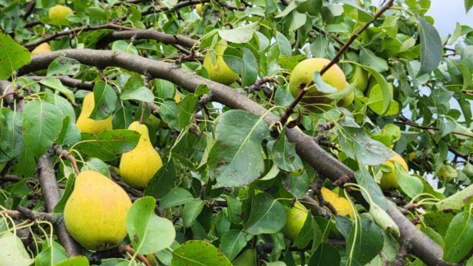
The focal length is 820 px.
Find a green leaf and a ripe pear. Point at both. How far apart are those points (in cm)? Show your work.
Green leaf: at (238, 148), depth ≈ 83.2 cm
Ripe pear: at (97, 211), depth ≈ 78.4 cm
Difference across the image ≈ 14.8 cm
Depth difference = 83.2 - 78.4 = 4.8 cm
Distance = sqrt(difference across the image^2 + depth difference^2) = sqrt(14.8^2 + 4.8^2) = 15.6 cm
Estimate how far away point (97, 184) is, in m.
0.809
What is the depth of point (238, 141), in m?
0.836
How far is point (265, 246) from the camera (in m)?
1.035
